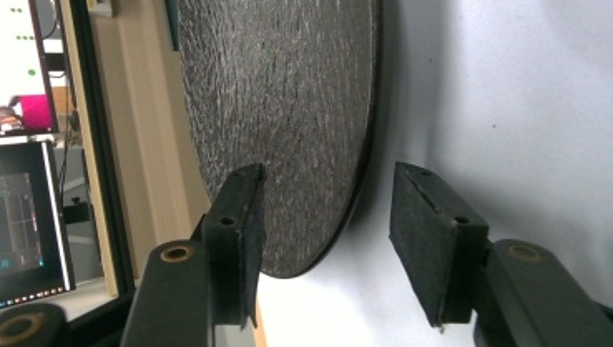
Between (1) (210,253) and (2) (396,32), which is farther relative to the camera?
(2) (396,32)

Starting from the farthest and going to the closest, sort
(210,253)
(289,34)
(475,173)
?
(289,34) → (475,173) → (210,253)

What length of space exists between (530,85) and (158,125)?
1.26m

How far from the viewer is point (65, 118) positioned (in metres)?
1.34

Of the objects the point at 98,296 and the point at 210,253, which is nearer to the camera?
the point at 210,253

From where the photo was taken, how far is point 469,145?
0.10 m

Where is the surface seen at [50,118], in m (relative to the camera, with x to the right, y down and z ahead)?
(-0.973, -0.209, 1.314)

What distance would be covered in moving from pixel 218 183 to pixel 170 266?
0.17 meters

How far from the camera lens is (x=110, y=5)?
1.18m

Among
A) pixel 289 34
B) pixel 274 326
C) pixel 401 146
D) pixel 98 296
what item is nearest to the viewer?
pixel 401 146

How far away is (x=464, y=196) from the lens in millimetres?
105

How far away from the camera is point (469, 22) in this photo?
9.5 cm

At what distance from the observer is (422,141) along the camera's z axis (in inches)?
4.54

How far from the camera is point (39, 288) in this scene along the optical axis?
4.041ft

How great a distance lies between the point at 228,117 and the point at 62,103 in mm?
1467

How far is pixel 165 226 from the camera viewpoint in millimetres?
1165

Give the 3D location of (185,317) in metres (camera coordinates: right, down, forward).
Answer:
(-0.018, 0.022, 0.054)

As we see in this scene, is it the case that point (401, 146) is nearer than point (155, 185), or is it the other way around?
point (401, 146)

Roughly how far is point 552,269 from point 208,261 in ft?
0.20

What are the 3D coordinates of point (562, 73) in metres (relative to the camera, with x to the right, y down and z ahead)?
(0.055, -0.022, 0.080)

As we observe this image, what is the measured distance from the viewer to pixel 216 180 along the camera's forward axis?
23.7cm

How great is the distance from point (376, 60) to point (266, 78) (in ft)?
0.28

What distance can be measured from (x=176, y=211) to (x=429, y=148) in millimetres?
1184
